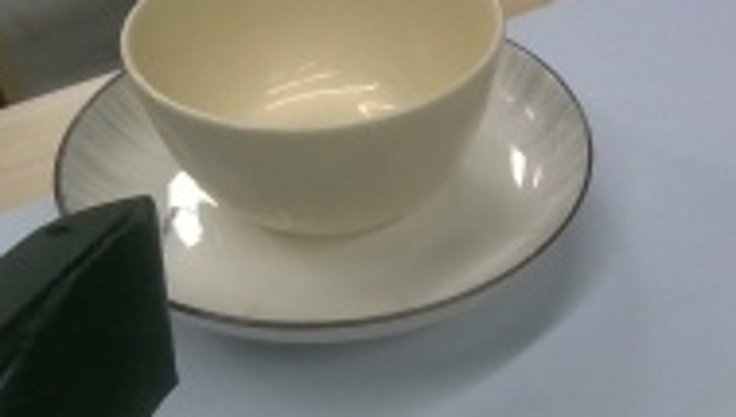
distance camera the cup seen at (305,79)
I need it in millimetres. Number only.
341

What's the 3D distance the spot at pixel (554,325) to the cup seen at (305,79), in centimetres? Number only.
14.4

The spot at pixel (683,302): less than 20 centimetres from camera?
nope

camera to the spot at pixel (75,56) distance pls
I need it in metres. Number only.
1.502

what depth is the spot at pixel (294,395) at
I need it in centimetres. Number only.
25.1

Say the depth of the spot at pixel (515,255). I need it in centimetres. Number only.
27.2

